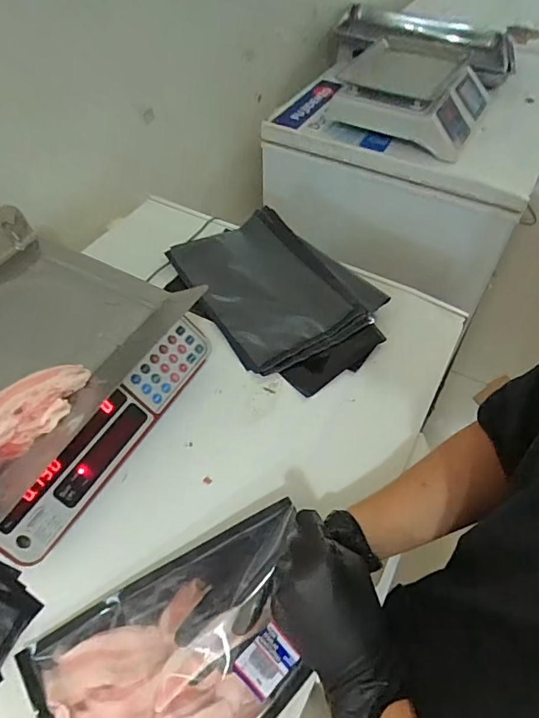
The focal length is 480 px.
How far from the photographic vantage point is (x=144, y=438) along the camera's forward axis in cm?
58.7

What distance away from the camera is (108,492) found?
55.0 cm

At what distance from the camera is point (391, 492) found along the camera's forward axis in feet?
1.616

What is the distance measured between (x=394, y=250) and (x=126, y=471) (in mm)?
821

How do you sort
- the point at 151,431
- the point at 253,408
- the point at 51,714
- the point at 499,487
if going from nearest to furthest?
the point at 51,714 < the point at 499,487 < the point at 151,431 < the point at 253,408

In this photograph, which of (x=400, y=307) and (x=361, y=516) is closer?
(x=361, y=516)

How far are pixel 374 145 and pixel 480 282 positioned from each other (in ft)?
1.415

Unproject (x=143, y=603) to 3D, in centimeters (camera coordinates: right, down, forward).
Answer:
(-12.7, 24.7, 47.9)

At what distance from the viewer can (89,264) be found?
2.152 feet

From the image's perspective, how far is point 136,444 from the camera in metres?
0.581

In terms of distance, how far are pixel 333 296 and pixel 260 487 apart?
0.316 m

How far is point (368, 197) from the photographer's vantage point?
3.634ft

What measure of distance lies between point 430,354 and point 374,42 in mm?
931

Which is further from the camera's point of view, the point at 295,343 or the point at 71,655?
the point at 295,343

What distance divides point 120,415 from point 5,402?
0.126 m

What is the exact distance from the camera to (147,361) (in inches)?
24.15

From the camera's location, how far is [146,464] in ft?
1.883

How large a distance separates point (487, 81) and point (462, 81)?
0.102 meters

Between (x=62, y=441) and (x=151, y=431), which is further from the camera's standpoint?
(x=151, y=431)

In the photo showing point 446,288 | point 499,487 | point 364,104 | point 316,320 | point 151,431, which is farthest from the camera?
point 446,288

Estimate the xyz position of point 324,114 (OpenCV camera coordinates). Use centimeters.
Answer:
(12.4, -55.8, 108.2)

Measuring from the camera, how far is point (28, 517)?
0.498 meters

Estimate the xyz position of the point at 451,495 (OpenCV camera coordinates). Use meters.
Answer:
(0.188, 0.141, 0.490)
